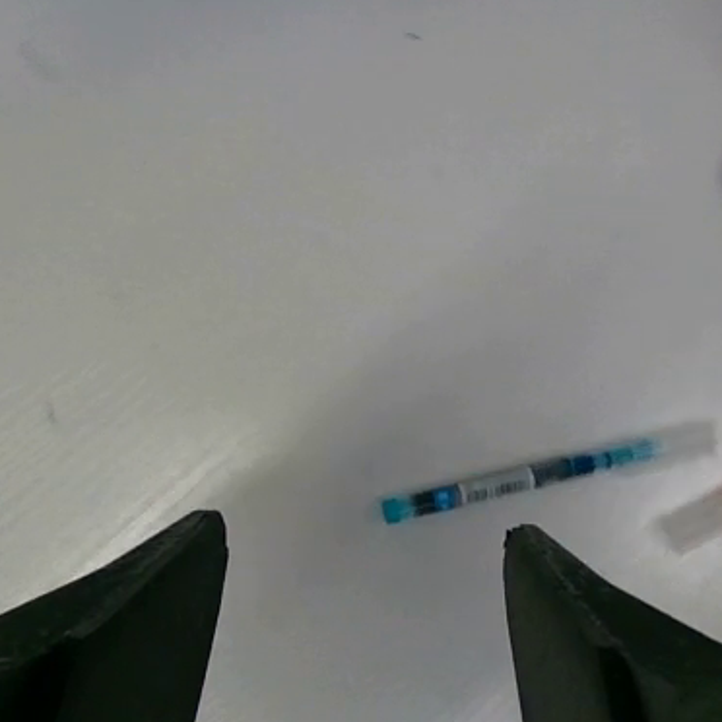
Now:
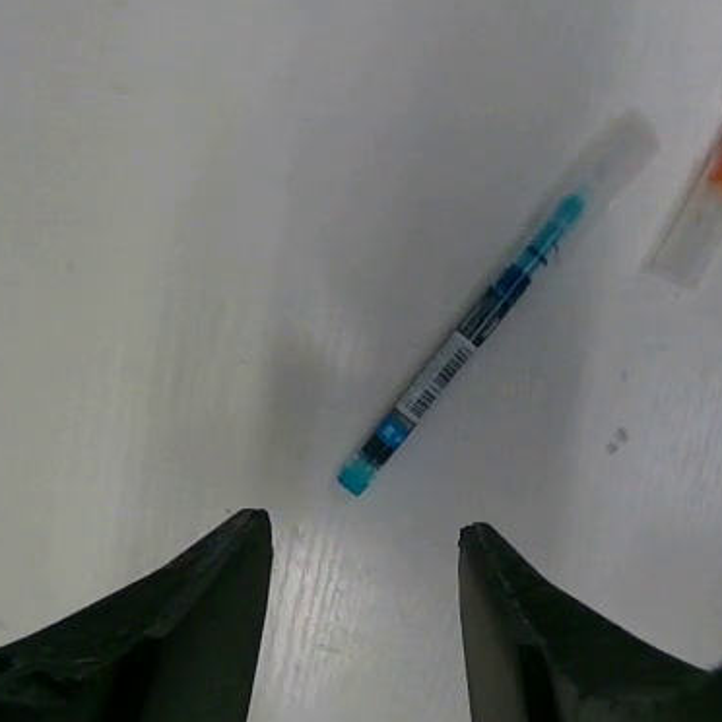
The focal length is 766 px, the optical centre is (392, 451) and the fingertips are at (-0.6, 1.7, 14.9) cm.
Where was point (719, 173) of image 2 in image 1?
out of view
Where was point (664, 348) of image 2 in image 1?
[641, 579]
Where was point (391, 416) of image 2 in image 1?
[449, 488]
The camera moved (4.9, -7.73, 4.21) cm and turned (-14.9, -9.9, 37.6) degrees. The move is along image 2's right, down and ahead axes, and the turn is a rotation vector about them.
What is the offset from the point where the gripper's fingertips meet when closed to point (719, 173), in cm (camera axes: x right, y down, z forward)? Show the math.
Same point in image 1: out of view, so can't triangulate
Estimated depth ≈ 22.9 cm
Right of the camera ≈ 9.9 cm
Down from the camera ≈ -8.4 cm
Offset = (right, down, depth) - fingertips = (9.9, -8.4, 22.9) - (-0.6, 1.7, 14.9) = (10.5, -10.1, 8.0) cm
Would closing now pinch that exact spot? no
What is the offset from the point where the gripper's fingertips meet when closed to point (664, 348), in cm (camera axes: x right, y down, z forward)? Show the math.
Same point in image 1: (641, 579)
Lens distortion: small
Corrected for the turn = (641, 579) rotated by (14.9, 9.9, -37.6) degrees = (759, 153)
Shift in y = 153 - 348 = -195 px
Pixels from centre = 153 - 451 = -298 px
Depth = (focal length · move down - pixels from centre · move ahead) / shift = (766 · (-7.73) - (-298) · 4.21) / (-195) = (-5921.18 - (-1254.58)) / (-195) = -4666.6 / (-195) = 23.9 cm
Right of the camera = (x - centre x) · depth / focal length = (664 - 392) · 23.9 / 766 = 8.5 cm
Down from the camera = (y - centre y) · depth / focal length = (348 - 451) · 23.9 / 766 = -3.2 cm
Offset = (right, down, depth) - fingertips = (8.5, -3.2, 23.9) - (-0.6, 1.7, 14.9) = (9.1, -4.9, 9.0) cm
Would closing now pinch that exact spot? no
